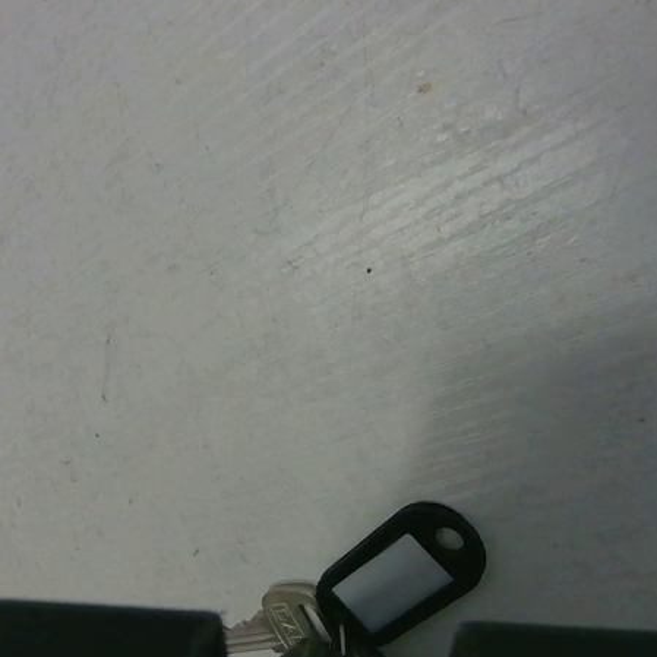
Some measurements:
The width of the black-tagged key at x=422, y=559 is 21 mm.
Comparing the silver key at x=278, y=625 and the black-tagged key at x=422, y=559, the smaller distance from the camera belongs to the black-tagged key.
